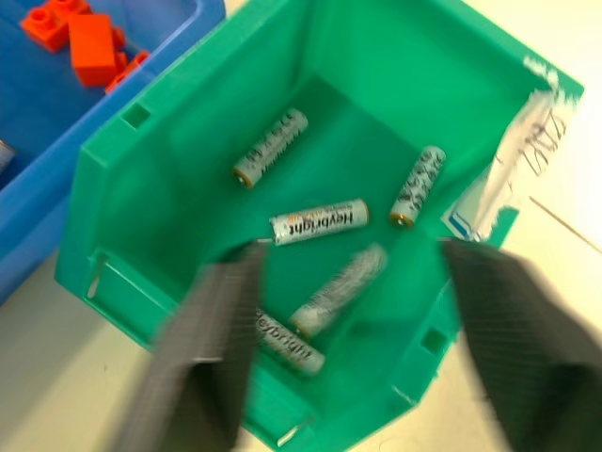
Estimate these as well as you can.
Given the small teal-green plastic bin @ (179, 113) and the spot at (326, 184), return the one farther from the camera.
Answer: spot at (326, 184)
